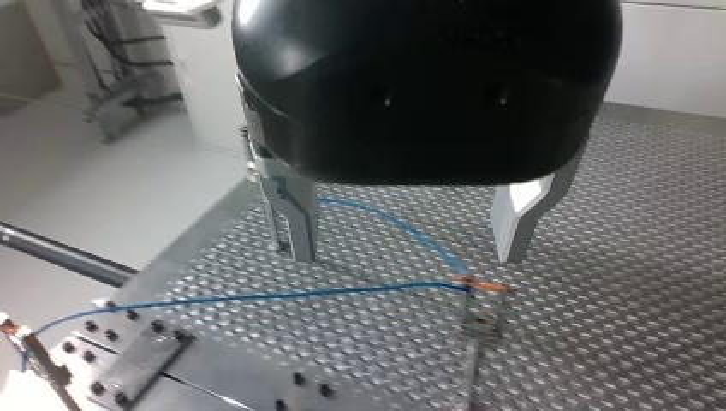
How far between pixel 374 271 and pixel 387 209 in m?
0.116

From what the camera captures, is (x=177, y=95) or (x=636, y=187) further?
(x=177, y=95)

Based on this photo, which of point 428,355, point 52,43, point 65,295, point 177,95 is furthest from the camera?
point 52,43

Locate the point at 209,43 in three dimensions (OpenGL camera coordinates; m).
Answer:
(-0.546, 0.611, -1.791)

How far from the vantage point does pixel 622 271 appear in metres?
0.587

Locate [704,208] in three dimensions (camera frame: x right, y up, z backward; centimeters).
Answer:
(42.5, 1.7, -66.1)

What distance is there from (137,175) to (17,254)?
496mm

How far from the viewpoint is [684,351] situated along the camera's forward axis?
50.3cm

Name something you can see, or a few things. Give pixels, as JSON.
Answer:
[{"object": "cable", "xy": [283, 297]}, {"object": "post", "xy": [485, 288]}]

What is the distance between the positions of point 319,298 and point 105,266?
30.4 centimetres

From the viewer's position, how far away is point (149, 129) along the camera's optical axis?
2316 millimetres

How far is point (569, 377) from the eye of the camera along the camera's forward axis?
0.488 meters

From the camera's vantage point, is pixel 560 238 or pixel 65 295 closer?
pixel 560 238

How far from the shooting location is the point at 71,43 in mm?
2001

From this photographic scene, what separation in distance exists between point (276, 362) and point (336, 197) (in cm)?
27.1

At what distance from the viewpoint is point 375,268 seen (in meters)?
0.612

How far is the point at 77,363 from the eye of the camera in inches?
20.82

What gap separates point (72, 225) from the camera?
183.2 cm
